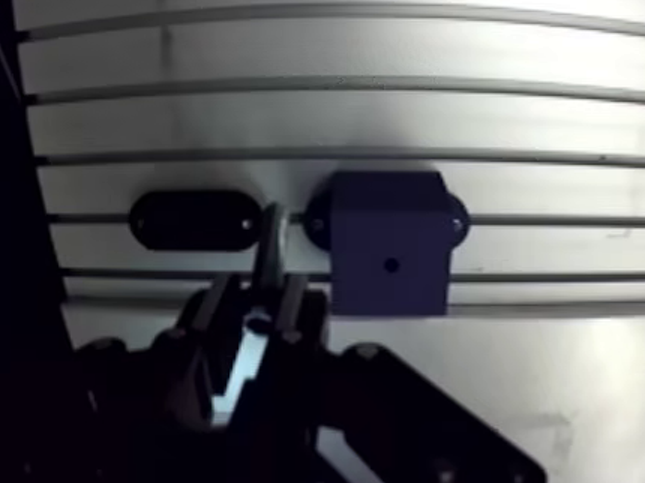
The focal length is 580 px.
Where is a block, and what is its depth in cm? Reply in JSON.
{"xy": [389, 242], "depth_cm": 34.8}
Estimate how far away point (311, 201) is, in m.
0.410
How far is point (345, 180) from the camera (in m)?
0.381
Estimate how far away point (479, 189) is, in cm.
40.7
